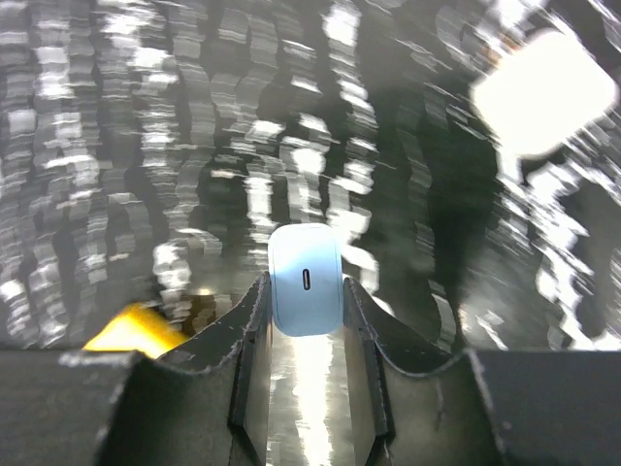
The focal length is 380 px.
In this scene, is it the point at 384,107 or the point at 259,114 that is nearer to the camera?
the point at 384,107

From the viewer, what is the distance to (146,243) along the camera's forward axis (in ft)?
1.157

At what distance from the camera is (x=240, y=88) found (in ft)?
1.070

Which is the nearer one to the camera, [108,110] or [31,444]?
[31,444]

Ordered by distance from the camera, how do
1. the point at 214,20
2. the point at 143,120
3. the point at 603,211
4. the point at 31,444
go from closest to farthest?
the point at 31,444 → the point at 603,211 → the point at 214,20 → the point at 143,120

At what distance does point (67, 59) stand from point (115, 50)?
0.067m

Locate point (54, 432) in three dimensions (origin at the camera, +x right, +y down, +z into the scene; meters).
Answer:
(-0.021, 0.016, 0.030)

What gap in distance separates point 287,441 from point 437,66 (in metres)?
0.307

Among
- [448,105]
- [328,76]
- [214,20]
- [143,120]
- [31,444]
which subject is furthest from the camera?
[143,120]

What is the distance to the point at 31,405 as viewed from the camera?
3.1 cm

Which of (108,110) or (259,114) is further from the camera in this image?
(108,110)

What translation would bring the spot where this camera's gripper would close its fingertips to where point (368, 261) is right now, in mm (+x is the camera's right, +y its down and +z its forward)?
(42, -1, 135)

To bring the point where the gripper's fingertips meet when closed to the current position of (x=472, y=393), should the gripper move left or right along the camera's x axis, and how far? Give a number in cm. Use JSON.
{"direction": "right", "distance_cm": 1.6}

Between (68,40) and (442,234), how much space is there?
1.400 feet

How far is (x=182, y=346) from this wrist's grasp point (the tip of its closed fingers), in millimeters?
72

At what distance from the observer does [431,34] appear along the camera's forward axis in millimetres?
276

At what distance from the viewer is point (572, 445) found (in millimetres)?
29

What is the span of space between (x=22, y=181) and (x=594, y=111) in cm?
52.5

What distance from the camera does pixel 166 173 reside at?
34.8 centimetres

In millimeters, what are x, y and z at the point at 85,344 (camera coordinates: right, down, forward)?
(-226, 106, 372)

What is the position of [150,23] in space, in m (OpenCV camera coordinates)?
(-0.157, -0.205, 0.361)

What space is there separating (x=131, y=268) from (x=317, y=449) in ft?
0.757

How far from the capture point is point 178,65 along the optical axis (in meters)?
0.349

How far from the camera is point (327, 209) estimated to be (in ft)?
0.972

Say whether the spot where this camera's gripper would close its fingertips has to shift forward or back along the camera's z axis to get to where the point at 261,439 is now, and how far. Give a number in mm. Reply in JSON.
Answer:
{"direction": "back", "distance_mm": 44}

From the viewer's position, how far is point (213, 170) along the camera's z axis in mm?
332

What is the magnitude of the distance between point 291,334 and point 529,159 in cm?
20.6
